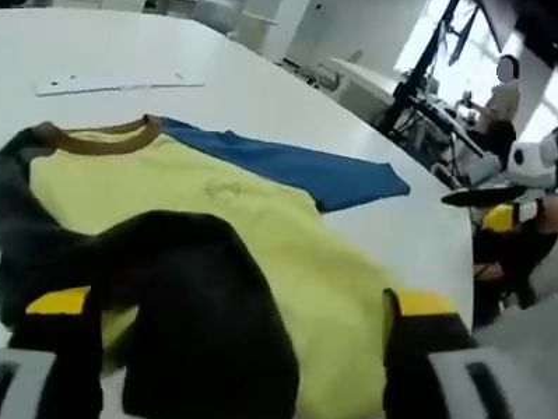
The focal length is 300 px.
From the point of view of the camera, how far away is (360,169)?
493 mm

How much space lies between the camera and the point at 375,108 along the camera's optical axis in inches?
99.90

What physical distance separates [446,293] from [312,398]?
0.28 metres

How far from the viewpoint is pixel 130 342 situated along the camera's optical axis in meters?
0.12

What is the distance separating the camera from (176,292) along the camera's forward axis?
0.14 meters

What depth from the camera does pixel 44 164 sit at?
18.2 centimetres

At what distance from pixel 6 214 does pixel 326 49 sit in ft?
17.30

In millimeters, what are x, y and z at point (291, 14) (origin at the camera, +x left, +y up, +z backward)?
(-288, 2990, -3861)

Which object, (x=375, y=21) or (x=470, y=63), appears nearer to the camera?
(x=470, y=63)

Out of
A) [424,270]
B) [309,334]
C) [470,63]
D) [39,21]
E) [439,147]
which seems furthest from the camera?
[470,63]

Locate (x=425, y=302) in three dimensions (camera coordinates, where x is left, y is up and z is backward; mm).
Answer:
(-56, -36, -99)

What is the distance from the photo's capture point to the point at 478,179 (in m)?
1.51

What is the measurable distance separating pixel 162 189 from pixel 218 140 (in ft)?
0.43

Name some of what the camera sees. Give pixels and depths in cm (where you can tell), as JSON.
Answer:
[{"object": "seated person", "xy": [502, 99]}, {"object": "blue sleeve", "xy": [309, 169], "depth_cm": 40.6}, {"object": "black sleeve", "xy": [197, 316], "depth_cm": 13.6}, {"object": "brown collar", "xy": [102, 136], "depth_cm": 25.2}, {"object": "flat white strip", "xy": [120, 83], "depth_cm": 36.1}]

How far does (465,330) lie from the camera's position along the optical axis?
0.257 feet

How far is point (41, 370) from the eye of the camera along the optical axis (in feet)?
0.16

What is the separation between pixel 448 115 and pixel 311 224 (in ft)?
2.59

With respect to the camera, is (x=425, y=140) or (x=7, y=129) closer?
(x=7, y=129)
